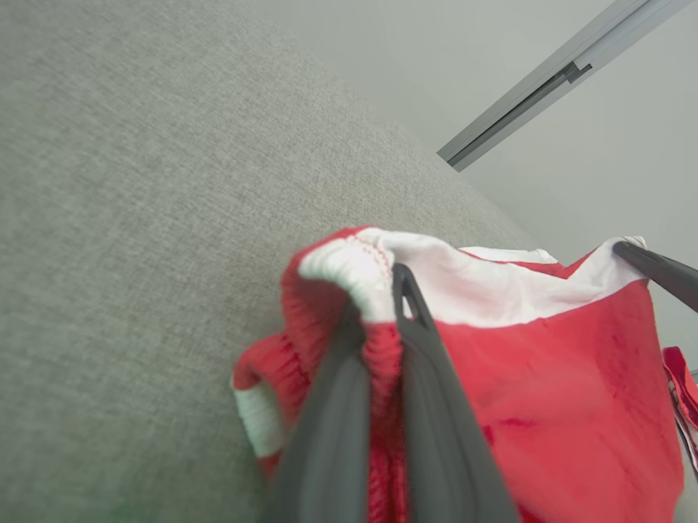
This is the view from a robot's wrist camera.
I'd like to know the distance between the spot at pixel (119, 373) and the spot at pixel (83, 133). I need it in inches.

3.0 in

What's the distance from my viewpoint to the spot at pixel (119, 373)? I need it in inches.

3.8 in

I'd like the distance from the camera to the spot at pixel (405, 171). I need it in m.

0.241 m

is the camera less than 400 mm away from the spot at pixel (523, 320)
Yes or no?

yes

